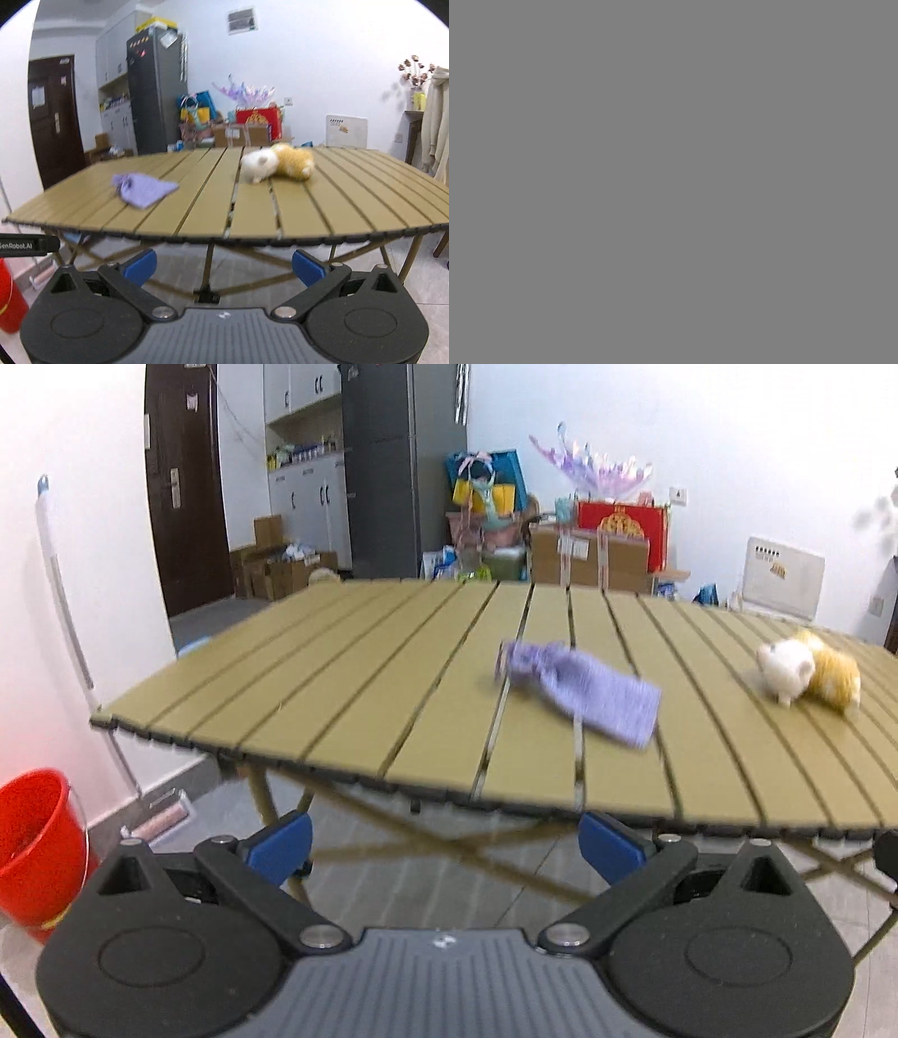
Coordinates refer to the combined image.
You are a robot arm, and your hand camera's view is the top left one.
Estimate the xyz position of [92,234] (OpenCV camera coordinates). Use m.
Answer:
(-0.197, 0.049, 0.262)

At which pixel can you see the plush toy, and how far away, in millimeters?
[278, 164], 376 millimeters

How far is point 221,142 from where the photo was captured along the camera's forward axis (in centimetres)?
178.2

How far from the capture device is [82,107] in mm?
2632

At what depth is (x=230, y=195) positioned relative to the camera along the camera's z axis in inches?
13.12

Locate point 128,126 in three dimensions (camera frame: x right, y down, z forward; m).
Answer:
(-1.442, -1.138, 2.734)

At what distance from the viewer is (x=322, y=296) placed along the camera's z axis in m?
0.063

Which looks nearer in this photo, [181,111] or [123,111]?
[181,111]

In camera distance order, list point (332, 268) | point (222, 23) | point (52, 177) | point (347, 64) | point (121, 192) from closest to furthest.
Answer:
point (332, 268) < point (121, 192) < point (347, 64) < point (222, 23) < point (52, 177)

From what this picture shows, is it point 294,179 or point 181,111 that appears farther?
point 181,111

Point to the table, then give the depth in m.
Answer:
(350, 202), 0.276 m

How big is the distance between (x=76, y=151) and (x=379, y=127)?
4180mm

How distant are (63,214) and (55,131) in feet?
10.824

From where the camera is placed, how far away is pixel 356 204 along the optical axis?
10.54 inches

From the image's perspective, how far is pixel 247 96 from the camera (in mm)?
1982

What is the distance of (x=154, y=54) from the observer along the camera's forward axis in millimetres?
1778

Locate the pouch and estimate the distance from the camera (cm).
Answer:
[144, 189], 34.3 cm

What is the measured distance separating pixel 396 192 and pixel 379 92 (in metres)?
1.926

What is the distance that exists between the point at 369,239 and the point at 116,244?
1218 millimetres

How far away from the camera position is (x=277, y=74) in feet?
6.044
